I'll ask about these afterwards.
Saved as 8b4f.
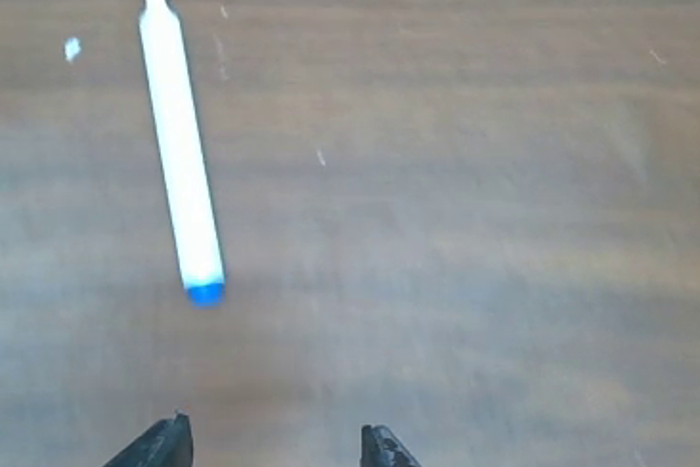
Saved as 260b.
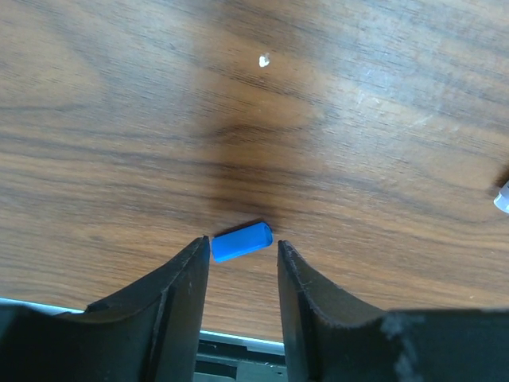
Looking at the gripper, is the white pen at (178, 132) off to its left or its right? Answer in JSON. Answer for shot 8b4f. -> {"estimate": "left"}
